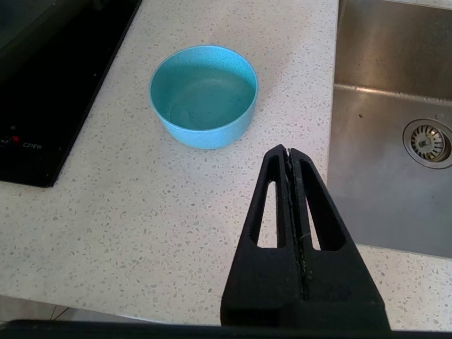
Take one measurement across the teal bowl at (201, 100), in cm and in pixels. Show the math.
Physical size ≈ 11.1 cm
Endpoints: (192, 147), (212, 45)
Size in the image = √((212 − 192)² + (147 − 45)²) = 104 px
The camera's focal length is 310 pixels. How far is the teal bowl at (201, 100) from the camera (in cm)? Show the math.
Distance = focal length × physical size / size in the image = 310 × 11.1 / 104 = 33.1 cm
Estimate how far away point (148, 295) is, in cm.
26.5
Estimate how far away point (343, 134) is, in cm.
48.2
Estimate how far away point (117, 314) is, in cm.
25.8
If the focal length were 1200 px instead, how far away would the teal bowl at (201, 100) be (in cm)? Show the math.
Distance = focal length × physical size / size in the image = 1200 × 11.1 / 104 = 128.1 cm
